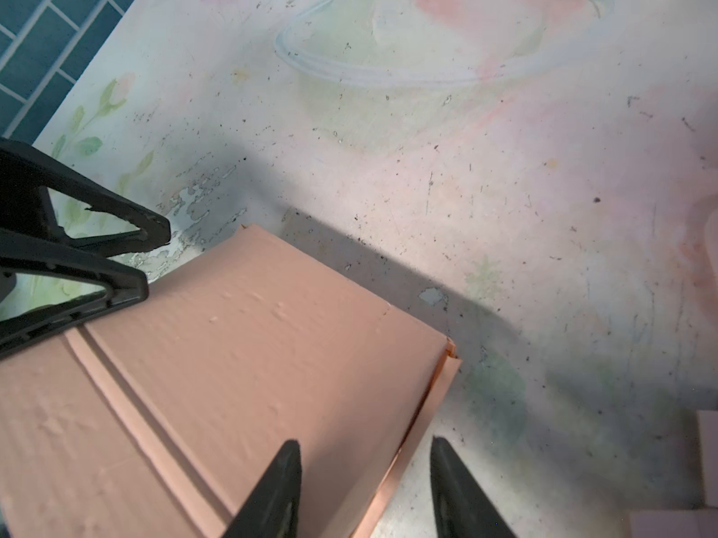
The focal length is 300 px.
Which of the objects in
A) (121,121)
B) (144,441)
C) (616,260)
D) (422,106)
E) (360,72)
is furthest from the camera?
(121,121)

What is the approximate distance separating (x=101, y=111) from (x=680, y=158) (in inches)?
22.22

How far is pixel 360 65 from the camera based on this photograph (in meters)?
0.267

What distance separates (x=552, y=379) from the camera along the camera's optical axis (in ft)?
0.521

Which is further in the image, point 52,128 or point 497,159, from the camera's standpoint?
point 52,128

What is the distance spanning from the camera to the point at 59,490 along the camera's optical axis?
0.095 metres

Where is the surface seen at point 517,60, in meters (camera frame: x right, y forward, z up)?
(0.111, 0.219, 0.137)

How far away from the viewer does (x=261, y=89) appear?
0.301 metres

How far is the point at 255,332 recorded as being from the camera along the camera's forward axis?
13.7 cm

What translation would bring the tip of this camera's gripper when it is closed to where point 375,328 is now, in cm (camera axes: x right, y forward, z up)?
(0.8, 4.7, 2.8)

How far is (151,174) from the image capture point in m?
0.323

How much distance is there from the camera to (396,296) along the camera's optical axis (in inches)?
7.85

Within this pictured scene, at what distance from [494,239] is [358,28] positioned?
0.222 meters

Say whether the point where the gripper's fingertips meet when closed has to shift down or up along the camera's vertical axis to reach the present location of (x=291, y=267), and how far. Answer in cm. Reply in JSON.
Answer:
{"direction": "up", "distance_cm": 5.4}

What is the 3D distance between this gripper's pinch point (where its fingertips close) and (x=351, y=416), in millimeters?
20

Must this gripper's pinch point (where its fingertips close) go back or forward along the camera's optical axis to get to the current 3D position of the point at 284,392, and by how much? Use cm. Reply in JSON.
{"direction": "forward", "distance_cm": 2.5}

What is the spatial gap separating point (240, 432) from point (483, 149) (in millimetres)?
208

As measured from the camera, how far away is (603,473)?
5.57 inches

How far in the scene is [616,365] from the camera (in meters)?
0.152

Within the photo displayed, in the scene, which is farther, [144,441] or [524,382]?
[524,382]

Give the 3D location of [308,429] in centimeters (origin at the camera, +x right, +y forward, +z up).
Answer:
(-1.8, 10.8, -5.5)

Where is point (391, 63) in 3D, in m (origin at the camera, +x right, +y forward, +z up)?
(0.027, 0.256, 0.157)

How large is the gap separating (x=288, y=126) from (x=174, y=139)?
14.2 cm

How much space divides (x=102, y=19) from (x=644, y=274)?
72.3cm

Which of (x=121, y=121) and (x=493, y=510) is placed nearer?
(x=493, y=510)

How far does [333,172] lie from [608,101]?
0.183 m

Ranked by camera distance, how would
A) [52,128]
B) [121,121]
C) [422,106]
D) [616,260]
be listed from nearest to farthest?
1. [616,260]
2. [422,106]
3. [121,121]
4. [52,128]
